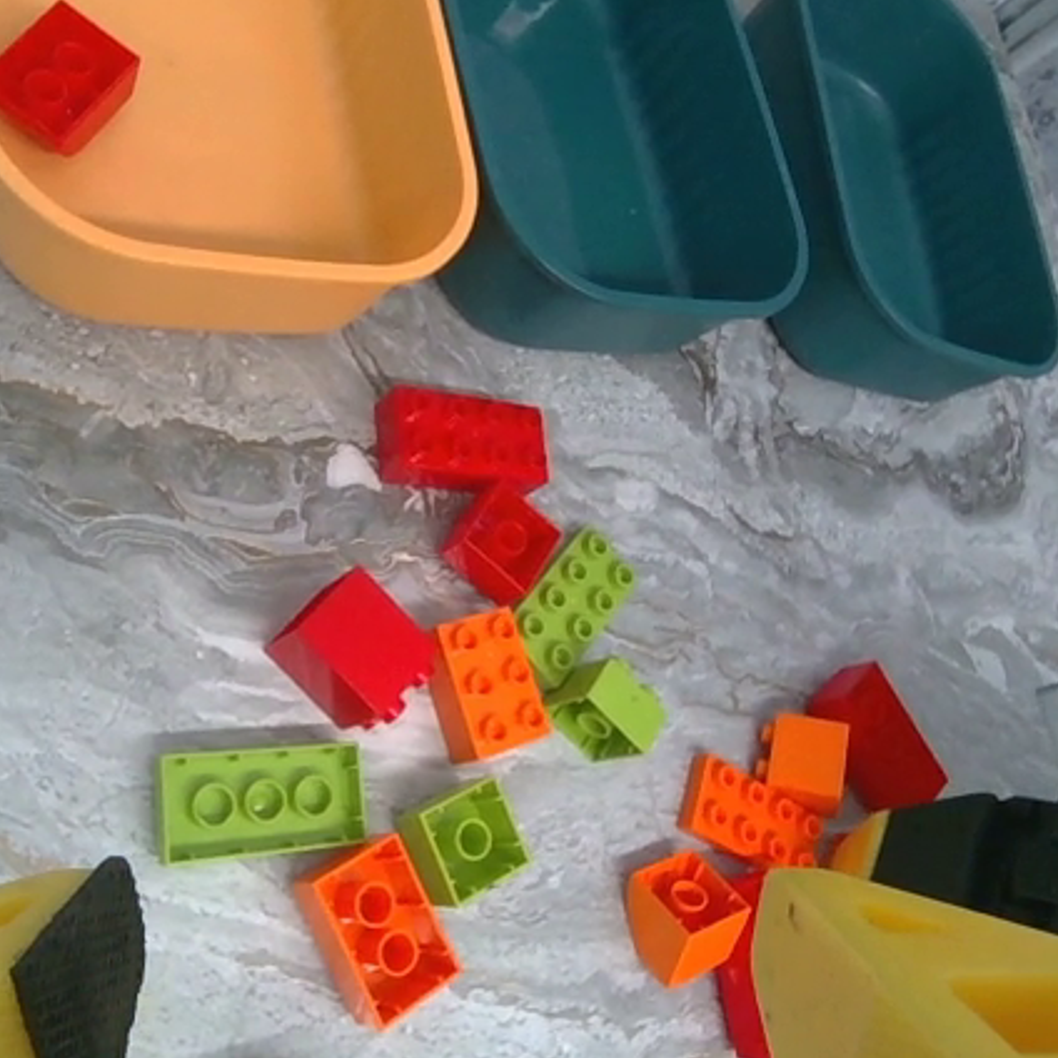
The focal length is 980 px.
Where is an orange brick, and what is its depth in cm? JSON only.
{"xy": [482, 689], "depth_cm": 33.6}
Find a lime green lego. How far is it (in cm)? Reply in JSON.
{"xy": [290, 797], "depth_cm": 30.4}
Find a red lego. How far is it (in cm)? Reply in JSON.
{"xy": [61, 78], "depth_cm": 31.6}
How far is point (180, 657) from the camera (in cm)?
31.0
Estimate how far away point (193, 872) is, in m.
0.293
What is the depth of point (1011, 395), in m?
0.590
